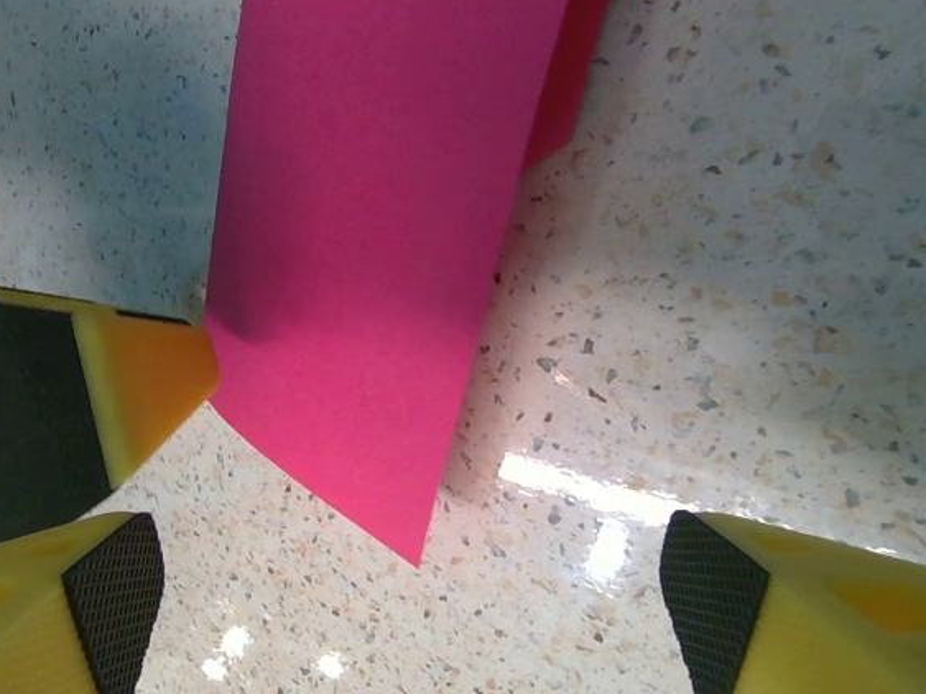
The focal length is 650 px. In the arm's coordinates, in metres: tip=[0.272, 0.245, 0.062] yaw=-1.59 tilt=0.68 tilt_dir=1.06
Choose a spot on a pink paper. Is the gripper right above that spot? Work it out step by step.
Pink paper: at (402, 27)
Where the gripper would land: (559, 434)
Error right in the image ≈ -0.034 m
Error up in the image ≈ 0.085 m
Image right, in the arm's axes = (cos(yaw), sin(yaw)) = (cos(-1.59), sin(-1.59)) = (-0.019, -1.000)
Image up, in the arm's axes = (-sin(yaw), cos(yaw)) = (1.000, -0.019)
Move = error right * image right + error up * image up = -0.034 * (-0.019, -1.000) + 0.085 * (1.000, -0.019) = (0.086, 0.032) m
New position = tip + move = (0.272, 0.245) + (0.086, 0.032) = (0.358, 0.277) m
Length of the move = sqrt(0.086^2 + 0.032^2) = 0.092 m
Lined up (within 0.02 m)? 0.092 >= 0.02, so no
